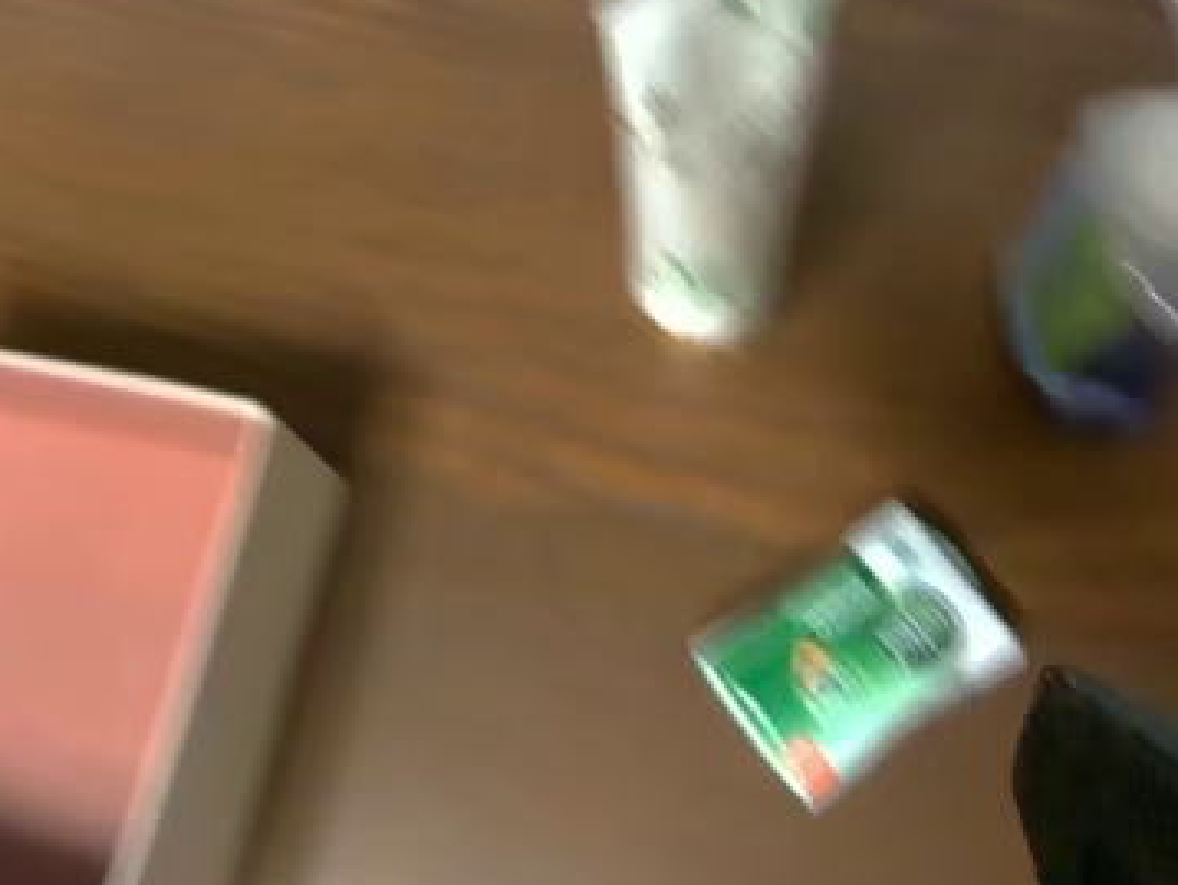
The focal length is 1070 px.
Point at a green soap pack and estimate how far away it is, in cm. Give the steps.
Pixel: (837, 666)
Opposite edges: (745, 729), (970, 573)
Size in pixels = sqrt((970 - 745)^2 + (729 - 573)^2) = 274 px
Actual size ≈ 8.8 cm
Depth = focal length * actual size / size in pixels = 1070 * 8.8 / 274 = 34.4 cm
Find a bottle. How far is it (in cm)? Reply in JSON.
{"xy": [1143, 271], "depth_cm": 29.8}
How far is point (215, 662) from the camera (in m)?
0.318
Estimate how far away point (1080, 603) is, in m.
0.362
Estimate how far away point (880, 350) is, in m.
0.405
